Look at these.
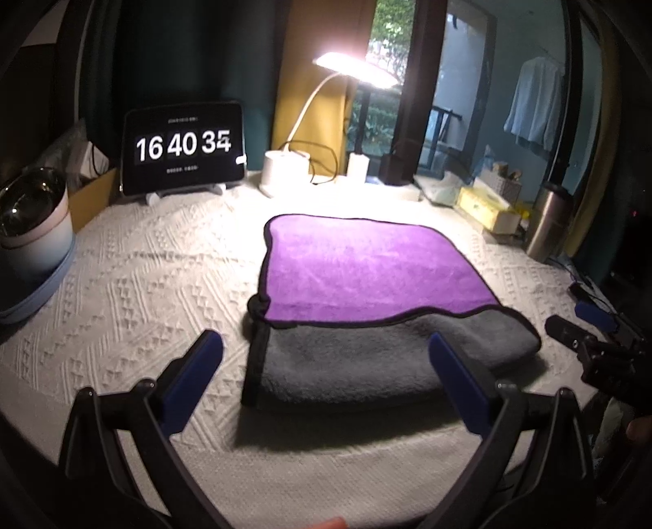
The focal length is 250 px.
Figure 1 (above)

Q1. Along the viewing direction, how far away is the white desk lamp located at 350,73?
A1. Around 11.5 inches.

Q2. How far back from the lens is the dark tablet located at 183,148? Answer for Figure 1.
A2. Approximately 14.8 inches.

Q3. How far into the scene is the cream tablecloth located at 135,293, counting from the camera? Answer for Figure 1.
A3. Depth: 7.9 inches.

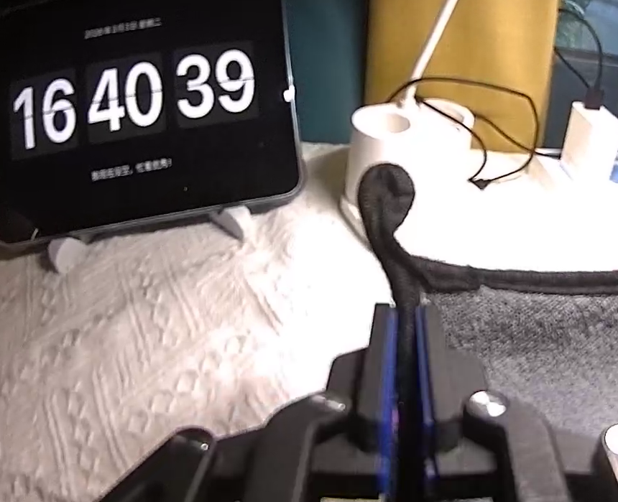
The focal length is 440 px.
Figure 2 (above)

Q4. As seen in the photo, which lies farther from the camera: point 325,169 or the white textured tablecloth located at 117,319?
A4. It's point 325,169.

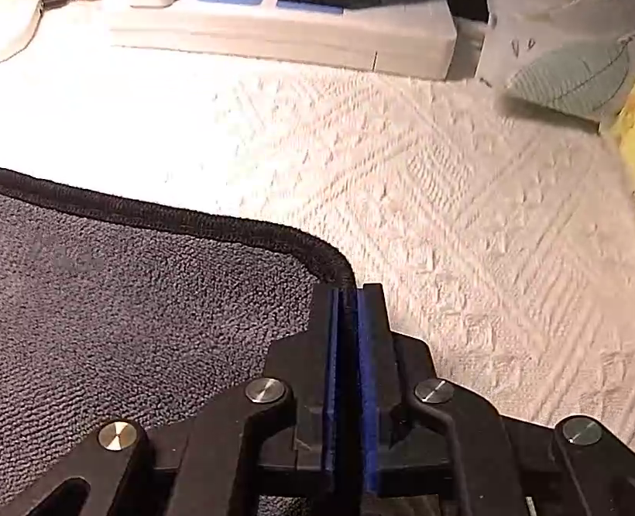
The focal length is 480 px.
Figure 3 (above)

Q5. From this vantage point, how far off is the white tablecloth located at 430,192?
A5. Approximately 7.2 inches.

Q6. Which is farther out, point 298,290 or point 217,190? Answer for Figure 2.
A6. Point 217,190 is the more distant one.

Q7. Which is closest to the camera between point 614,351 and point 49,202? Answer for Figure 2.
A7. Point 614,351.

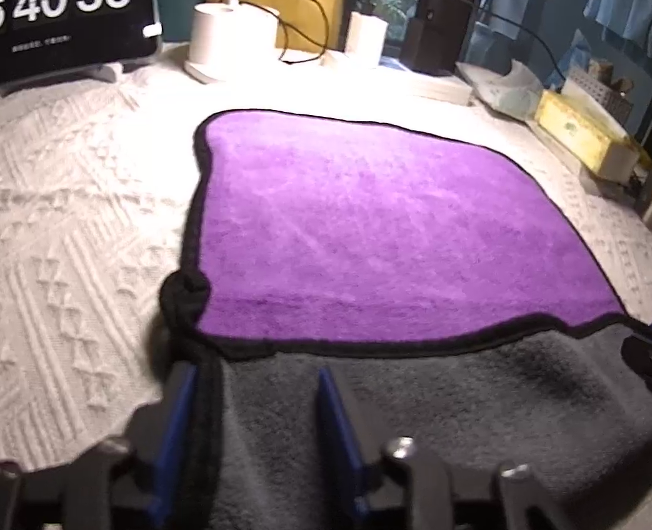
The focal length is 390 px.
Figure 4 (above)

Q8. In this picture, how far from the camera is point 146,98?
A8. Somewhere near 10.8 inches.

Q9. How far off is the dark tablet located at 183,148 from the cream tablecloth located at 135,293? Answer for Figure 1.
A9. Looks like 12.1 inches.

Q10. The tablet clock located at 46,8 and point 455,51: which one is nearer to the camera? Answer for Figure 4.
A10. Should be the tablet clock located at 46,8.

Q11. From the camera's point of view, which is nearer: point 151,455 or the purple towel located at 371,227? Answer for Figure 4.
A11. It looks like point 151,455 is nearer.

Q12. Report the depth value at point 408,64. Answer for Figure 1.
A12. About 19.8 inches from the camera.

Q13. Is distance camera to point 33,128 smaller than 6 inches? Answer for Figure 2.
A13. no

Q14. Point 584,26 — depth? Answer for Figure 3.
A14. About 7.5 inches from the camera.

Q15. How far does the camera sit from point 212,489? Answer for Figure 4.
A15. It's 3.4 inches away.

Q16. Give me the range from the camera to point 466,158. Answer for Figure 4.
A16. It's 12.3 inches away.

